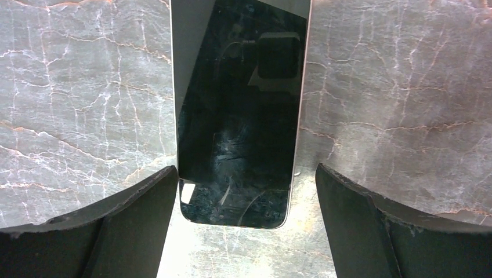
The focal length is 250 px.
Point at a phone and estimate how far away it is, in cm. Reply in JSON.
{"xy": [238, 116], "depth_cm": 14.3}
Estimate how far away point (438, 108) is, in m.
0.138
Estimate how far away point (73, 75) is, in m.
0.150
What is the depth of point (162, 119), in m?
0.155
